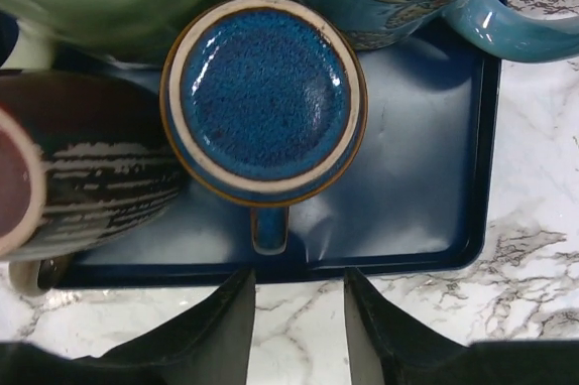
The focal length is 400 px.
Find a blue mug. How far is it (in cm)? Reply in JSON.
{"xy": [264, 103], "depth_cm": 10.4}
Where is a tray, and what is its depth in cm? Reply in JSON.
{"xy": [406, 211], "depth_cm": 19.8}
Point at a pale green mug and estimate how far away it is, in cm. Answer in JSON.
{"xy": [123, 22], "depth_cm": 11.1}
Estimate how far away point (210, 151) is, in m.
0.10
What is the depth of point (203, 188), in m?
0.18
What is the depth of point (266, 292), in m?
0.20
